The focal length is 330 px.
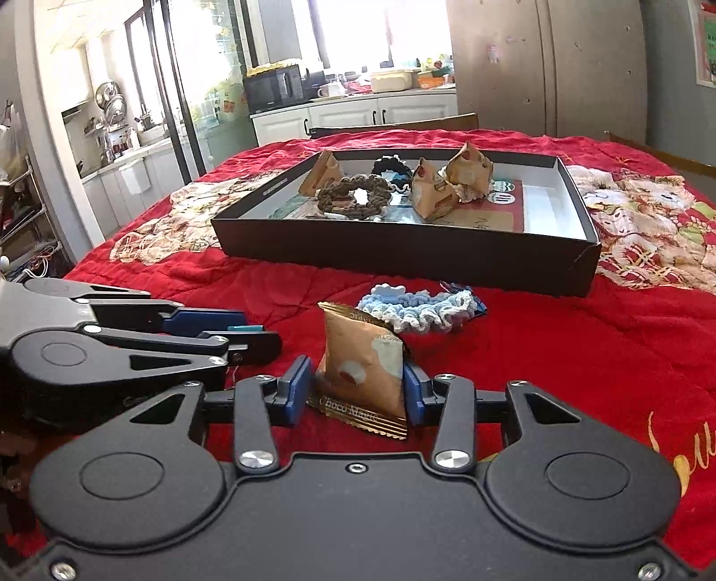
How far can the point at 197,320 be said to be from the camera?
7.00 inches

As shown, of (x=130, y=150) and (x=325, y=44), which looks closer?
(x=325, y=44)

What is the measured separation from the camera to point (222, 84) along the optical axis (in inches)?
73.14

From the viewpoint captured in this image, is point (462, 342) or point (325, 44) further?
point (325, 44)

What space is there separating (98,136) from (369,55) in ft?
10.584

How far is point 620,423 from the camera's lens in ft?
0.359

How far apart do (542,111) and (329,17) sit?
5.552 ft

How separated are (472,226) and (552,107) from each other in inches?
50.53

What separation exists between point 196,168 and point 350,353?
6.857 ft

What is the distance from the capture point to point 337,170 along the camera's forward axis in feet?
1.162

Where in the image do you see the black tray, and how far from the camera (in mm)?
(402, 254), 227 mm

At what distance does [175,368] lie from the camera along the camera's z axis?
107mm

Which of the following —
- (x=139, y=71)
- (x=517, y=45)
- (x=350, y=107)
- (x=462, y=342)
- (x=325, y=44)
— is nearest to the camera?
(x=462, y=342)

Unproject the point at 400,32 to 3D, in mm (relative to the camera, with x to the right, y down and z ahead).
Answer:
(288, -1650, 1745)

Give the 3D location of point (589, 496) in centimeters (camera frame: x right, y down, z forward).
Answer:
(4.0, 3.7, 3.7)

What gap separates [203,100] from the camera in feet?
5.776

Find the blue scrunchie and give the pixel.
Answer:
(415,306)

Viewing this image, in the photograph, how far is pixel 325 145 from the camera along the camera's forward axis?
641 mm

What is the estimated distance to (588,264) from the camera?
17.0 centimetres
